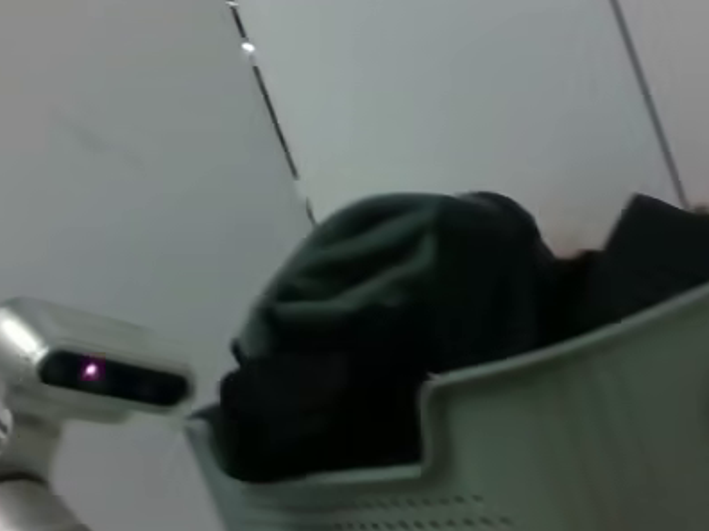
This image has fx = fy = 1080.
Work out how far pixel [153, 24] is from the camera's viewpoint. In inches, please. 35.0in
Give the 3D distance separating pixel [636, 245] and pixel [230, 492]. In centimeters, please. 26.1cm
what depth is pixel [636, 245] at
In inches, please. 20.4in
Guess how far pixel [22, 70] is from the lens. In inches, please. 32.8in
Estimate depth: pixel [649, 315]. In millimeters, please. 406mm
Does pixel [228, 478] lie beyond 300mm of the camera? yes
